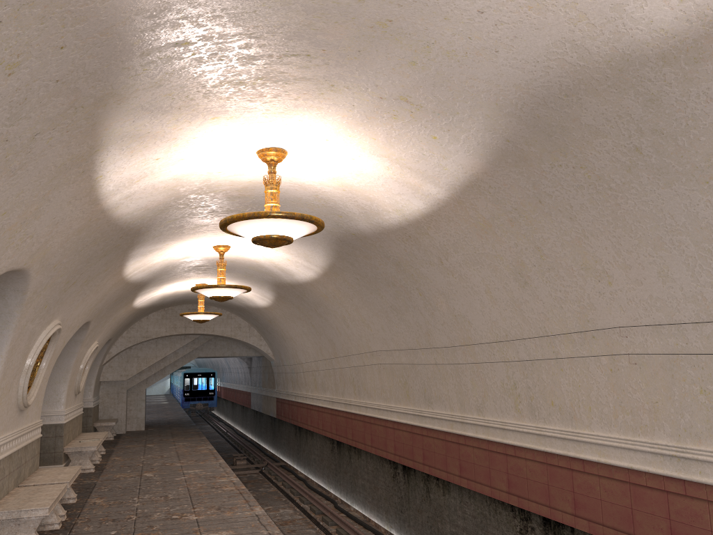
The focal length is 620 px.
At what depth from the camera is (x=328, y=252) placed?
9.46 meters

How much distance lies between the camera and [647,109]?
12.5 ft

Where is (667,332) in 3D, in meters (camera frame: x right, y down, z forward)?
(2.40, 0.50, 4.78)

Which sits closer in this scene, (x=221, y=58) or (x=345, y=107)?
(x=221, y=58)

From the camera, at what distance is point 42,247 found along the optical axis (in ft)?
18.3

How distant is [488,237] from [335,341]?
24.0 ft

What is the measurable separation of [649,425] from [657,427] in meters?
0.09

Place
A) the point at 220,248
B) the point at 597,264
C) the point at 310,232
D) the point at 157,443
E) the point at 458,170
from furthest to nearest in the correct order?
1. the point at 157,443
2. the point at 220,248
3. the point at 310,232
4. the point at 458,170
5. the point at 597,264

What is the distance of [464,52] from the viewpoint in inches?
159

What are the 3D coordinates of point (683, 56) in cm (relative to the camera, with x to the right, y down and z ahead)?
(178, -115, 336)

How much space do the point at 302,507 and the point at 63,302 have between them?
760 centimetres

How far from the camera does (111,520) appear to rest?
26.7 feet

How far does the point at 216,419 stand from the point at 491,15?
37.4 meters

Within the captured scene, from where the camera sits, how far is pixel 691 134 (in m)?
3.74

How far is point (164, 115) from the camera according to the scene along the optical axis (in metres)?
4.58

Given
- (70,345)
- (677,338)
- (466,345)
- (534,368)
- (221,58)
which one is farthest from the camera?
(70,345)

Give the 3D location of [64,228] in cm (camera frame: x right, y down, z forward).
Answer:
(-267, -35, 565)

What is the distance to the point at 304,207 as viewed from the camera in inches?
311

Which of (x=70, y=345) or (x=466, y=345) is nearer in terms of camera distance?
(x=466, y=345)

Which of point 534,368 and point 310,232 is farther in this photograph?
point 534,368

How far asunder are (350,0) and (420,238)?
3.88m

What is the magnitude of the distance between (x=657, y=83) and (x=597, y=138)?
68cm

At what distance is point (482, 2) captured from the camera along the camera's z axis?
139 inches
